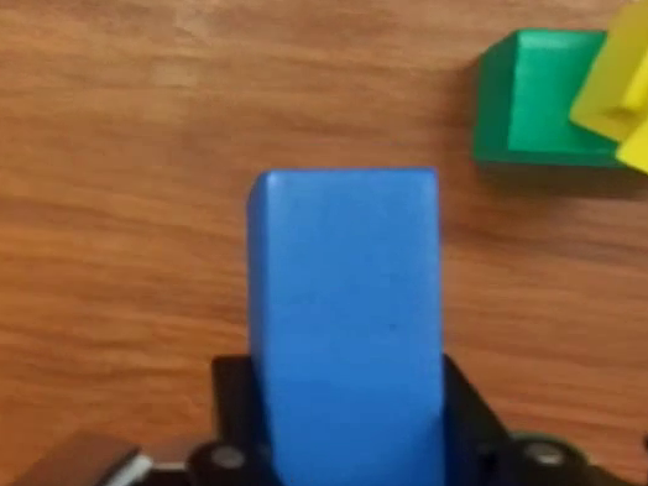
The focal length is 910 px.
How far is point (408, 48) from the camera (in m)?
0.251
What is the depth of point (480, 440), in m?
0.138
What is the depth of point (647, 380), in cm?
25.6
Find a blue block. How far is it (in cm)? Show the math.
Pixel: (350, 351)
Endpoints: (252, 355), (441, 350)
Apparent size = √((441 - 252)² + (355 - 350)²) = 189 px
Real size ≈ 3.2 cm
Depth = focal length × real size / apparent size = 910 × 3.2 / 189 = 15.4 cm
